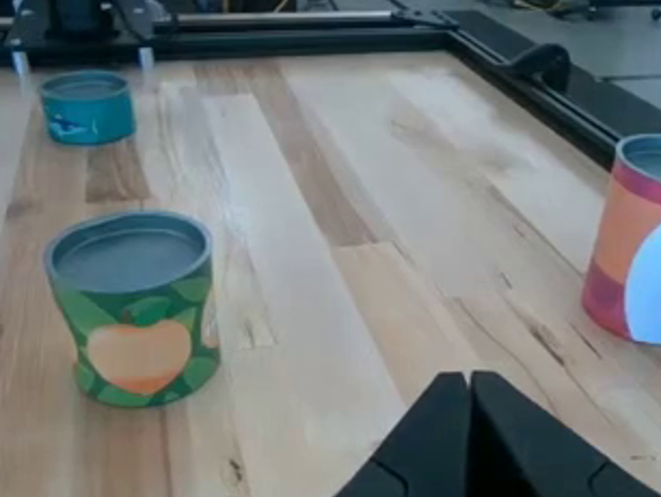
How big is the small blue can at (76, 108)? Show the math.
Actual size ≈ 6.0 cm
Opposite edges: (44, 108), (132, 108)
Size in the image = 132 - 44 = 88 px
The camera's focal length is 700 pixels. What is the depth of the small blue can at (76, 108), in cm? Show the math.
Distance = focal length · actual size / size in the image = 700 · 6.0 / 88 = 47.7 cm
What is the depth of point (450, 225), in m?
0.44
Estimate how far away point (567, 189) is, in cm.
49.4
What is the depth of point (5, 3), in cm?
101.4
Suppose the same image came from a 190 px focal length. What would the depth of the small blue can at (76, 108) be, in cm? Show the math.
Distance = focal length · actual size / size in the image = 190 · 6.0 / 88 = 13.0 cm
